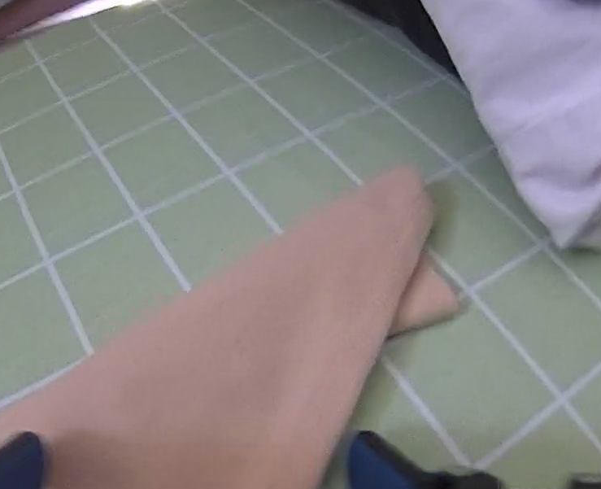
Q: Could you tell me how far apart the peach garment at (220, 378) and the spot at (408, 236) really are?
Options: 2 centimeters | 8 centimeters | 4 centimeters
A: 8 centimeters
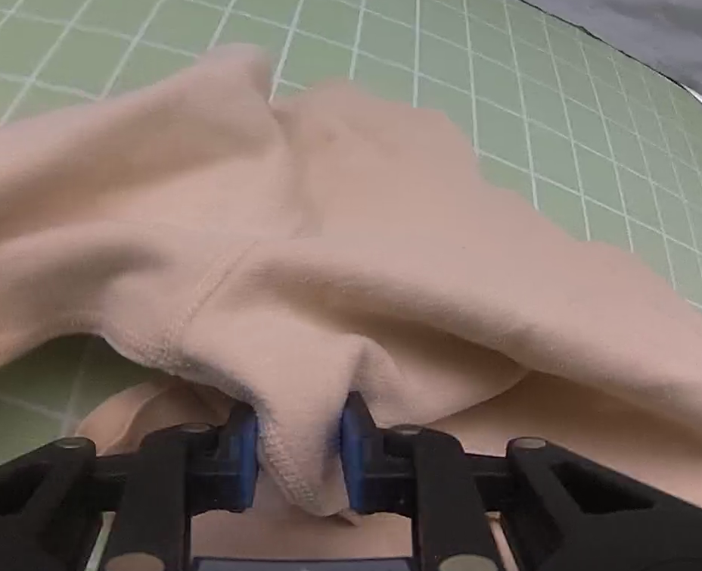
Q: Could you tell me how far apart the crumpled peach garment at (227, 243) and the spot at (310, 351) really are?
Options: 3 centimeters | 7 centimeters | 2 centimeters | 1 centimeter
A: 3 centimeters
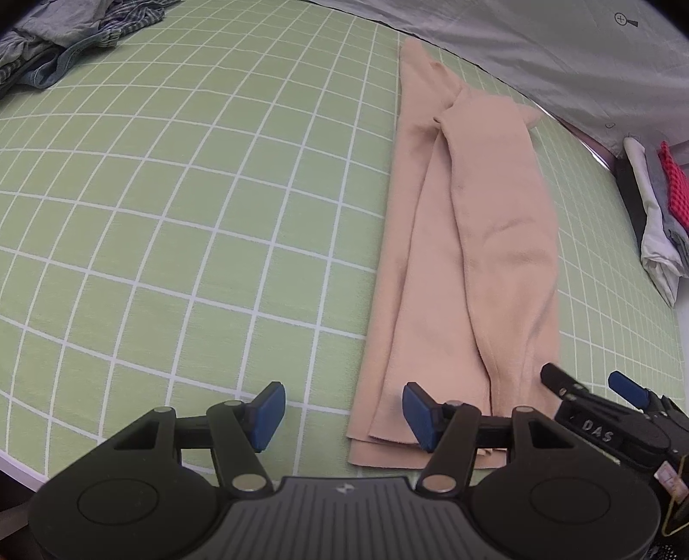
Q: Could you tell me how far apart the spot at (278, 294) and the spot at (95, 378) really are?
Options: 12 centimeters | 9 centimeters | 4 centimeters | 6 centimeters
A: 12 centimeters
